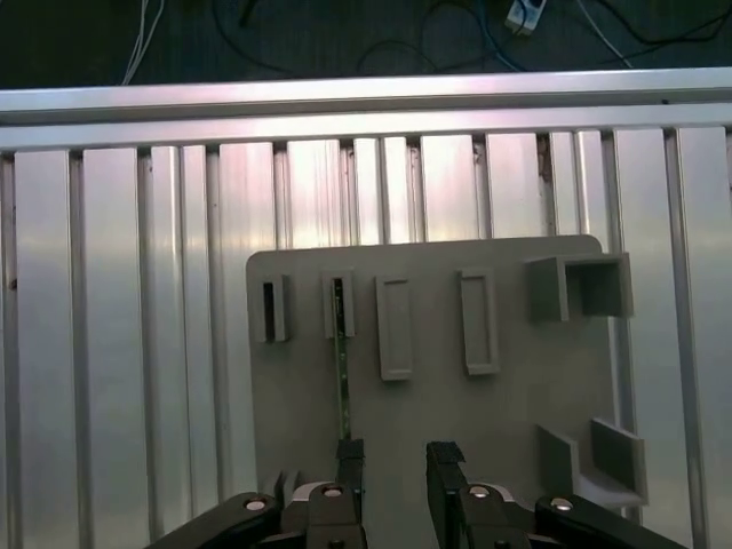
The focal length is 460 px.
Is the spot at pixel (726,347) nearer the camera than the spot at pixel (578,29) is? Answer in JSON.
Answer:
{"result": true}
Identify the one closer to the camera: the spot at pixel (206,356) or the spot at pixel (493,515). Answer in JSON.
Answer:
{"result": "spot at pixel (493,515)"}
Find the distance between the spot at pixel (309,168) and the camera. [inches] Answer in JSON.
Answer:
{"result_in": 10.6}
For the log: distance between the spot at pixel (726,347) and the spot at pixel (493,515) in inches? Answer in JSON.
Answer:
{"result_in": 9.9}
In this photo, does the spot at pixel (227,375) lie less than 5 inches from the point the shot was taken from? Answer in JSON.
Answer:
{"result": false}
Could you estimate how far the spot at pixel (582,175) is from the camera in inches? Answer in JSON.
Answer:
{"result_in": 10.7}
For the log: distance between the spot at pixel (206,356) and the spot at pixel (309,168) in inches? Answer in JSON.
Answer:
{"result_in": 4.9}
